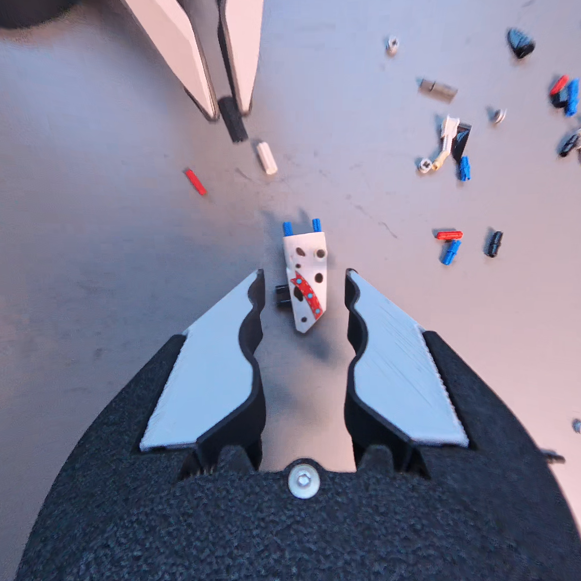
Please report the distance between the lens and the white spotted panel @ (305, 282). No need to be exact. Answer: 16 centimetres
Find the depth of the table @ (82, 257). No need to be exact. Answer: 17 centimetres
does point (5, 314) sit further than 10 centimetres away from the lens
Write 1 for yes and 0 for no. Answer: 1
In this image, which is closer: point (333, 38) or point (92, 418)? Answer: point (92, 418)
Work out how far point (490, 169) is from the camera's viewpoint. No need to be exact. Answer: 18 centimetres
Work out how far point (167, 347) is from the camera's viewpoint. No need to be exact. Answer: 9 centimetres
